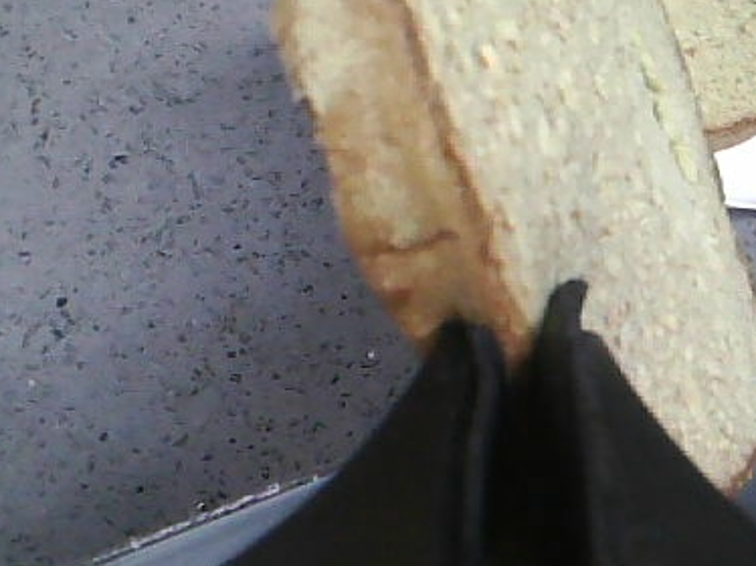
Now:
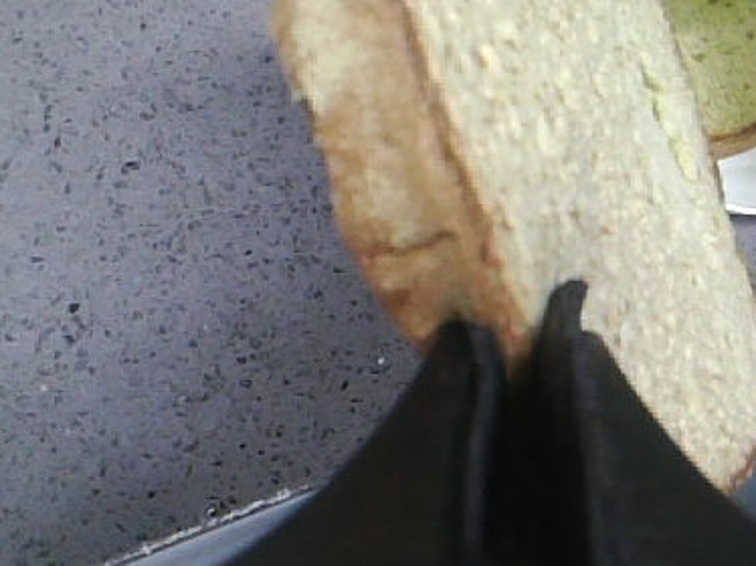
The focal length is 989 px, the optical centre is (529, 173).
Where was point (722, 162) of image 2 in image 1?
[717, 158]
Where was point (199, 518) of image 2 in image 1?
[188, 513]
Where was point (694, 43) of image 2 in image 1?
[685, 37]
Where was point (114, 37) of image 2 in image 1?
[102, 30]
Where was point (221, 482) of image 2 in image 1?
[210, 476]
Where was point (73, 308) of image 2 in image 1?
[61, 302]
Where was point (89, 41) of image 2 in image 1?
[77, 34]
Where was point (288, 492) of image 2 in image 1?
[277, 486]
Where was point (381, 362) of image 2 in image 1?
[371, 356]
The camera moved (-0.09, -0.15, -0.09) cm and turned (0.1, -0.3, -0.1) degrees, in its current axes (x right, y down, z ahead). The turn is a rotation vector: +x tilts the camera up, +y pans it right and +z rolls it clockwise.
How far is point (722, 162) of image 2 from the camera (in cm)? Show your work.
In image 1: (717, 158)
Lens distortion: small
Corrected for the turn = (717, 158) rotated by (-0.1, 0.3, 0.1) degrees = (722, 160)
Disparity in y = 160 - 162 = -2 px, too small to triangulate
Depth by eye: about 33.8 cm
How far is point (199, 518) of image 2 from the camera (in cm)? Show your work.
In image 1: (188, 513)
Lens distortion: small
Corrected for the turn = (188, 513) rotated by (-0.1, 0.3, 0.1) degrees = (193, 514)
Disparity in x = 193 - 199 = -6 px, too small to triangulate
Depth by eye: about 24.5 cm
